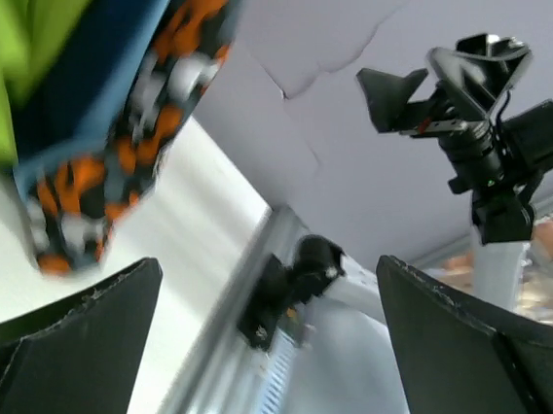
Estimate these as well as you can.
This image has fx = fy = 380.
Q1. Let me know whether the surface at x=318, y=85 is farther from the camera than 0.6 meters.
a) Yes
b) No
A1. a)

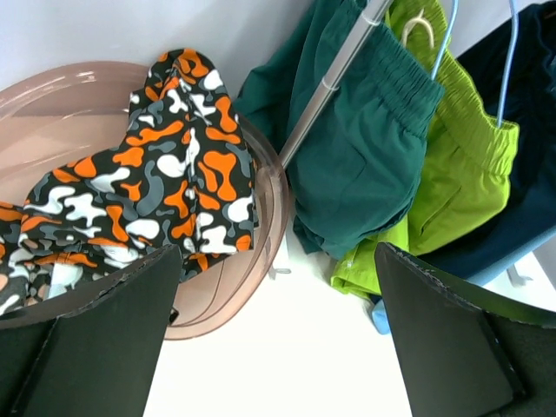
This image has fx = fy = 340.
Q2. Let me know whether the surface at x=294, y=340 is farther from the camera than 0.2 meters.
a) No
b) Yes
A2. b)

